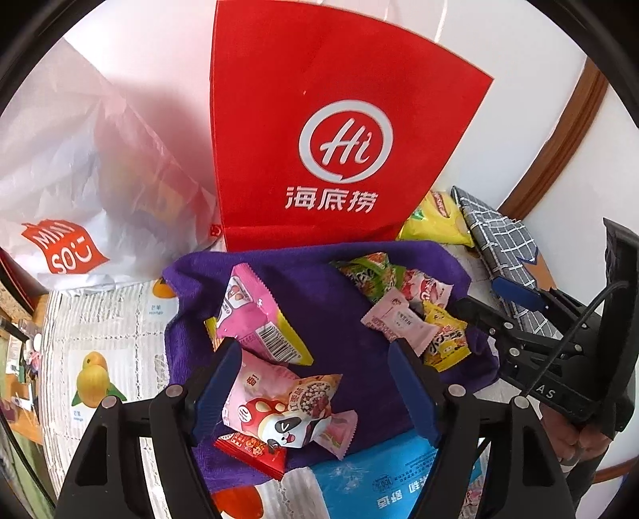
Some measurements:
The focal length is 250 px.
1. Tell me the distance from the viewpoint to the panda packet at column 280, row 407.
0.134 m
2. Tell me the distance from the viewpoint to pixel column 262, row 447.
0.148 m
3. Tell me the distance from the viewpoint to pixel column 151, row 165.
0.167 m
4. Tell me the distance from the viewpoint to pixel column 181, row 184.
0.213 m
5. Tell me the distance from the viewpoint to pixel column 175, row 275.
0.209 m
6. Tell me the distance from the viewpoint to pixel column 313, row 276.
0.283 m
